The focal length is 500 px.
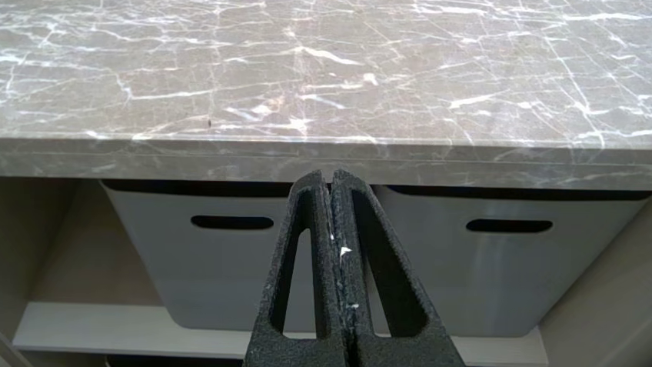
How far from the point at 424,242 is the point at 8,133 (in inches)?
14.67

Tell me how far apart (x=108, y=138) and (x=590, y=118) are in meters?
0.307

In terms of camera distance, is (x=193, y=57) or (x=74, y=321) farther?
(x=74, y=321)

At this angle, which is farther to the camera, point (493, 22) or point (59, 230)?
point (59, 230)

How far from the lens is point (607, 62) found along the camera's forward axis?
377mm

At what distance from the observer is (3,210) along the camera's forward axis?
0.612 metres

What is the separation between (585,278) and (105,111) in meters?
0.536

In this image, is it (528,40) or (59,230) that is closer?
(528,40)

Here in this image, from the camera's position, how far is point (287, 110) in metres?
0.326

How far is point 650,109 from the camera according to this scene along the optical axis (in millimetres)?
341

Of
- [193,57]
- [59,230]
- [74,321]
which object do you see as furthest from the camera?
[59,230]

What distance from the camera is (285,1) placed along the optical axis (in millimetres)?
428

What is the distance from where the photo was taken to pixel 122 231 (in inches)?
30.48

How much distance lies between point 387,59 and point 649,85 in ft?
0.588

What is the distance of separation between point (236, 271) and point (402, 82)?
29.5cm

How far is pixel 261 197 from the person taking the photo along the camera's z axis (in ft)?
1.440

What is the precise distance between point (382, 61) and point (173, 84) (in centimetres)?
15.0

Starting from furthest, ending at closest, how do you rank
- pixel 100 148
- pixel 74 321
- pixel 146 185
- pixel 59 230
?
pixel 59 230 > pixel 74 321 > pixel 146 185 > pixel 100 148

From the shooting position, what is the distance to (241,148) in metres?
0.309

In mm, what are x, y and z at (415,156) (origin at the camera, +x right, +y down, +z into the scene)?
(55, -16, 316)

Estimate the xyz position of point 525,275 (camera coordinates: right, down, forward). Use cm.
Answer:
(21.6, 10.1, 55.7)

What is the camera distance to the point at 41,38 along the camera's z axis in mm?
378

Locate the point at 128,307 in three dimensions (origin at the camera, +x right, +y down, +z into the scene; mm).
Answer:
(-283, 177, 683)
